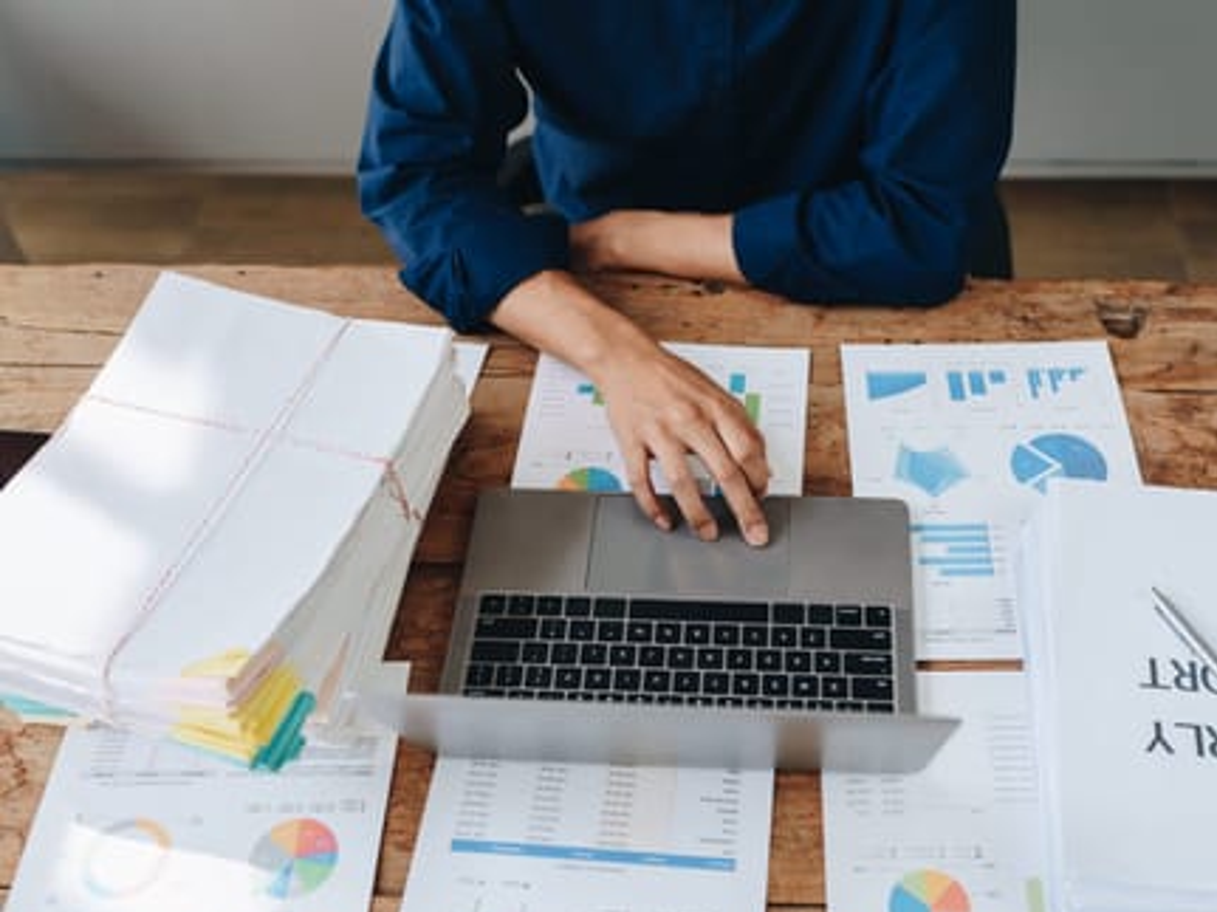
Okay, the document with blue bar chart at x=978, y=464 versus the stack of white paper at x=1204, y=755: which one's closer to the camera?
The stack of white paper.
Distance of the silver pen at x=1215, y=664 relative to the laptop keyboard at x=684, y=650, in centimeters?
31.6 centimeters.
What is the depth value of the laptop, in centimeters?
114.2 centimeters.
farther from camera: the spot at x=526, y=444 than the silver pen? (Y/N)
Y.
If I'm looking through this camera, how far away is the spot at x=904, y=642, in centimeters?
114.8 centimeters.
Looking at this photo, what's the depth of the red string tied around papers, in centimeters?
110.4 centimeters.
